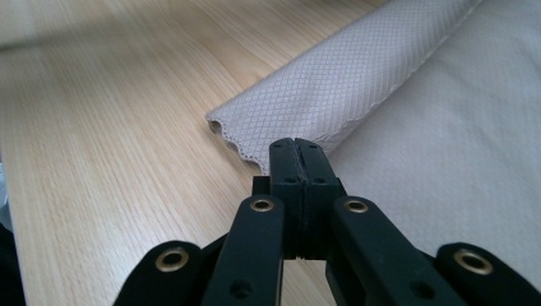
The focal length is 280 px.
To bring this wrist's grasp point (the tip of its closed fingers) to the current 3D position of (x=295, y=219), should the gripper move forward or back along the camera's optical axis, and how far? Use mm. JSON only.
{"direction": "back", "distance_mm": 36}

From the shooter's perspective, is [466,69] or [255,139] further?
[466,69]

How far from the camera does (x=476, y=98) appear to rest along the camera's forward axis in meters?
0.15

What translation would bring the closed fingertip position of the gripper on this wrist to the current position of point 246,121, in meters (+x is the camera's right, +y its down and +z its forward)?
(-0.019, -0.020, 0.007)

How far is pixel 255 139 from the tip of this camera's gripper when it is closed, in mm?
19

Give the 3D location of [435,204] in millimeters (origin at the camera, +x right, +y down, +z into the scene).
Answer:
(71, 22, 119)

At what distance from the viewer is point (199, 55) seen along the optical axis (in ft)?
0.60

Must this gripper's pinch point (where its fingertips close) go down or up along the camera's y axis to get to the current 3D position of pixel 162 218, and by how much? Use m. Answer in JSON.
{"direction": "down", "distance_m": 0.022}

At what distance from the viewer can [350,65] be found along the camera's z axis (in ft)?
0.45

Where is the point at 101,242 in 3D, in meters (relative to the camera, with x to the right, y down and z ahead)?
(-0.072, 0.038, 0.117)

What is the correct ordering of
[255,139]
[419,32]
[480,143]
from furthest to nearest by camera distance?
[419,32] > [480,143] > [255,139]

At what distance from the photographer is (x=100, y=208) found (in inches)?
4.96

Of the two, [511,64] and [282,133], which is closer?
[282,133]

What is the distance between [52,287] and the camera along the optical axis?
10.8 cm

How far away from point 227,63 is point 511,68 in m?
0.17

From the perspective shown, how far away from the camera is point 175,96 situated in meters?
0.16

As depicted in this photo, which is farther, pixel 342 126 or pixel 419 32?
pixel 419 32

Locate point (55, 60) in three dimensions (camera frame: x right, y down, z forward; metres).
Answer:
(-0.147, -0.063, 0.189)

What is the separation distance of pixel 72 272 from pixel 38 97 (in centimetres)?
11.9

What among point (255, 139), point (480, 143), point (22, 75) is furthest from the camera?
point (22, 75)

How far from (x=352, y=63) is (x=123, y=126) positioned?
0.416 feet

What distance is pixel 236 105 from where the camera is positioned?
0.414 feet

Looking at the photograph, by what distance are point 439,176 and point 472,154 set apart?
2.2 centimetres

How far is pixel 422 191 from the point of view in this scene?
0.12m

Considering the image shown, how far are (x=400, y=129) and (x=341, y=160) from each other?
1.75 inches

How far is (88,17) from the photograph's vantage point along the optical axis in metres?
0.22

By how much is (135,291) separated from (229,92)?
0.13 meters
